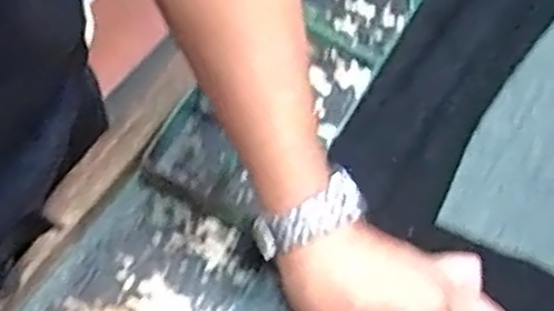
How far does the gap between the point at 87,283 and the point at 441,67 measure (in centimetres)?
30.2

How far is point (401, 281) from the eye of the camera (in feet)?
1.386

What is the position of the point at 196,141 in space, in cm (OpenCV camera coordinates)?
(-5.8, -1.0, 55.7)

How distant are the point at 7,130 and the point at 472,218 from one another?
31.1 centimetres

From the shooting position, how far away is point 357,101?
23.43 inches

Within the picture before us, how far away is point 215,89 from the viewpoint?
425mm

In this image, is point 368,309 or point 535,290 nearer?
point 368,309

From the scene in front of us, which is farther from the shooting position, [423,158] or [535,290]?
[423,158]

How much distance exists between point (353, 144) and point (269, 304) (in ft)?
0.441

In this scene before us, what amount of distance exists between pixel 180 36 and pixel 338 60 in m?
0.214

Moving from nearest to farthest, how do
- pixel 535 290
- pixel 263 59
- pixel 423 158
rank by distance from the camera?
1. pixel 263 59
2. pixel 535 290
3. pixel 423 158

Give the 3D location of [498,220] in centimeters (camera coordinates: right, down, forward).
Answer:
(14.7, 4.4, 51.7)

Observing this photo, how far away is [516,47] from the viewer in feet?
2.004

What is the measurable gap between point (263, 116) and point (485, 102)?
0.752 feet

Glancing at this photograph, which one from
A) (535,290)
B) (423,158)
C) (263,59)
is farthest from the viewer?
(423,158)

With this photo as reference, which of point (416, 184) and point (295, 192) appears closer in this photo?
point (295, 192)

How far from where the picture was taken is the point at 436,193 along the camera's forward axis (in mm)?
533

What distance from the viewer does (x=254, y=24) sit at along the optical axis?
15.61 inches

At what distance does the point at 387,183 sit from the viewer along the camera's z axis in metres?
0.533

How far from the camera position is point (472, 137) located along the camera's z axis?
55.0cm

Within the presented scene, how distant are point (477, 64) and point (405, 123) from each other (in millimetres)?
79

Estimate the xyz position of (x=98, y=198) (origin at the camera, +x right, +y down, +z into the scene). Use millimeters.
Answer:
(-115, 28, 495)

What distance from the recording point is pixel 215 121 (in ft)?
1.870
